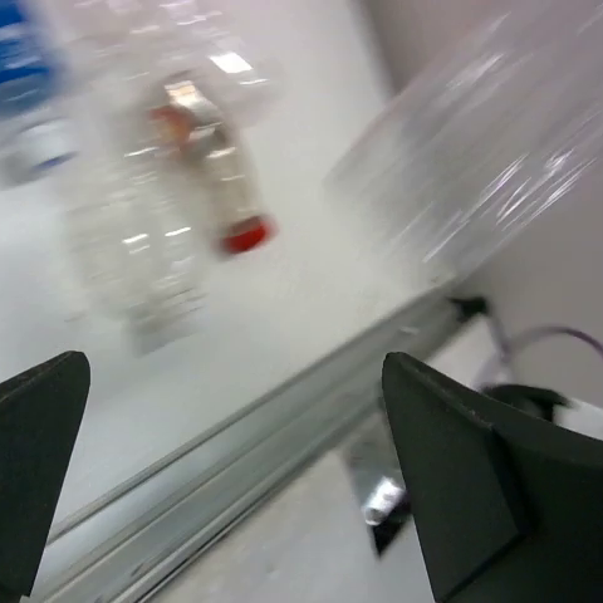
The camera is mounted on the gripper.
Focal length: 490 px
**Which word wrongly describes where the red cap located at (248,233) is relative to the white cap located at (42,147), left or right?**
left

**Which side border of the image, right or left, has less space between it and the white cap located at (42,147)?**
left

